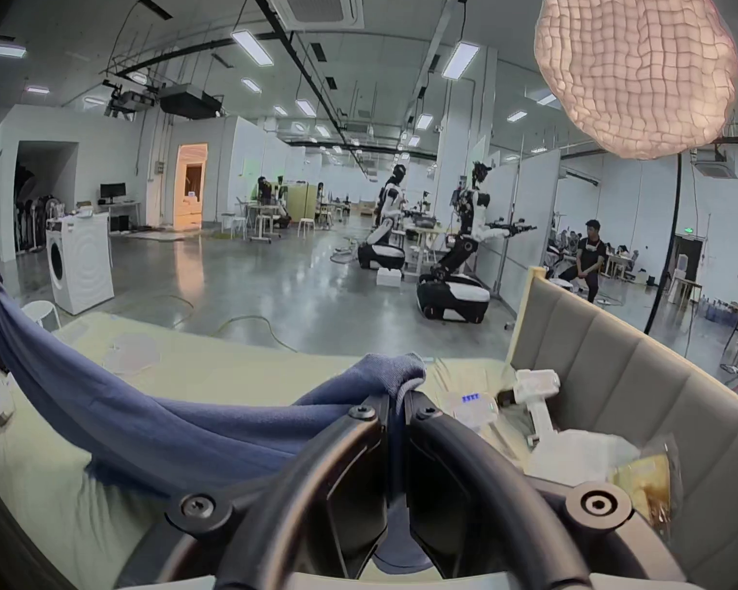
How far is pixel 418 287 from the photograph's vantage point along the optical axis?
8.723 feet

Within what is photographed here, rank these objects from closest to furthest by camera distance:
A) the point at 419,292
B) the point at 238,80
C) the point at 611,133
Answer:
the point at 611,133 < the point at 419,292 < the point at 238,80

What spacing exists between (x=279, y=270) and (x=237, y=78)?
19.412ft

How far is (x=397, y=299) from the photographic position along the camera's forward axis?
9.770 ft

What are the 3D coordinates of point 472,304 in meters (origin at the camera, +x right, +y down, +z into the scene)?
(0.955, 0.093, 2.418)

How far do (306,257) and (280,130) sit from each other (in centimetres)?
483.1

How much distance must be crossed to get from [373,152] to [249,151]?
327.9 centimetres

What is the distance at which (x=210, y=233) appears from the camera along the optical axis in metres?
5.681

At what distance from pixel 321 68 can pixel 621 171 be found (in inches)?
340.35

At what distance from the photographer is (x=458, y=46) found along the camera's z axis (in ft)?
8.256

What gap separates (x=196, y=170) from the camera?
609.1 centimetres

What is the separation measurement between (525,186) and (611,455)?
2.929m

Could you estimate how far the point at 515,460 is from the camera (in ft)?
1.679

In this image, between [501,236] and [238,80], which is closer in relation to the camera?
[501,236]

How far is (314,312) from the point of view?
246.8 centimetres

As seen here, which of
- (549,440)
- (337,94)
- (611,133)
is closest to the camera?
(549,440)

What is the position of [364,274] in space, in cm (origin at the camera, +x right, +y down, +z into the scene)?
(-6.6, -28.7, 382.1)

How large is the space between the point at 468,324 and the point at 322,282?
1771mm

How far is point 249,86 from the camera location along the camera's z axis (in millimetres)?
5334

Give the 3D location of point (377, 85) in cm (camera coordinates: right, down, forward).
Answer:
(5.9, -556.5, 594.3)

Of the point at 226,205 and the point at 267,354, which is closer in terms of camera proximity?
the point at 267,354

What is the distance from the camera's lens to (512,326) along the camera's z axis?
7.945 ft

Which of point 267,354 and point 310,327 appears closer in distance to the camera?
point 267,354
